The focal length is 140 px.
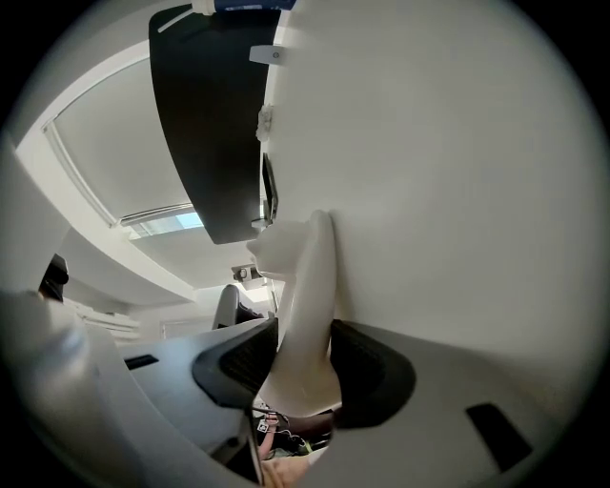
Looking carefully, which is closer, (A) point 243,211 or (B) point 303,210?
(B) point 303,210

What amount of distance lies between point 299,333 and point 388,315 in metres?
0.06

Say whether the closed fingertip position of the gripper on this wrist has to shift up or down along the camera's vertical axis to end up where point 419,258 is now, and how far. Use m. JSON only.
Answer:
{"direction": "up", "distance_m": 0.048}

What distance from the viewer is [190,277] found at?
1.29m

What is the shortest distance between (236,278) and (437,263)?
856 mm

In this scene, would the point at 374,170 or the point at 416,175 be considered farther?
the point at 374,170

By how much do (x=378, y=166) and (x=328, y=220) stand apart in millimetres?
58

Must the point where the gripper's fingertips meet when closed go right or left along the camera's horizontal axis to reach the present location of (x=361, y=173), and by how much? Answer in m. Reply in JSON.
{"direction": "right", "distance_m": 0.042}

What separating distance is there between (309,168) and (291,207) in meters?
0.08

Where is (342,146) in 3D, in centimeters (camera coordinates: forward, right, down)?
(8.9, 2.7, -7.2)

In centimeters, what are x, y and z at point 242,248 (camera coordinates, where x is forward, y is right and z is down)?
(111.6, -50.9, 0.8)

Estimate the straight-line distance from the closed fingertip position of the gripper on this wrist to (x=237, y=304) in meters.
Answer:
0.14

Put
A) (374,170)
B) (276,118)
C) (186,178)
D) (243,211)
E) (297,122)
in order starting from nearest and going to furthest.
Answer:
(374,170), (297,122), (276,118), (186,178), (243,211)

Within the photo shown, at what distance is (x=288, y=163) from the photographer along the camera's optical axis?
0.20m

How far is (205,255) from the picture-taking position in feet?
3.44

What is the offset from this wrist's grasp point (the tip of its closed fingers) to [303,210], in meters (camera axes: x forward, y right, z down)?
(0.067, 0.005, -0.099)

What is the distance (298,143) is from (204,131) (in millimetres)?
274

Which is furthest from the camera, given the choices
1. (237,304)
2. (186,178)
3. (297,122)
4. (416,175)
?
(186,178)

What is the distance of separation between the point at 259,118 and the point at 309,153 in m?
0.25

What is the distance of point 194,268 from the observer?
1166 millimetres

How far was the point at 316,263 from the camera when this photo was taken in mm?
105

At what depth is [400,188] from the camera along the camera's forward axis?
6.0cm

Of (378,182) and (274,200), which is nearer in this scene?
(378,182)

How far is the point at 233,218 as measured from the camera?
53.0 centimetres

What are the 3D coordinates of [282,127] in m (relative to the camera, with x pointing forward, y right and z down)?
(0.196, -0.037, -0.199)

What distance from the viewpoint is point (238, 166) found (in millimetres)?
353

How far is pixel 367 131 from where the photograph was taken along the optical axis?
2.65 inches
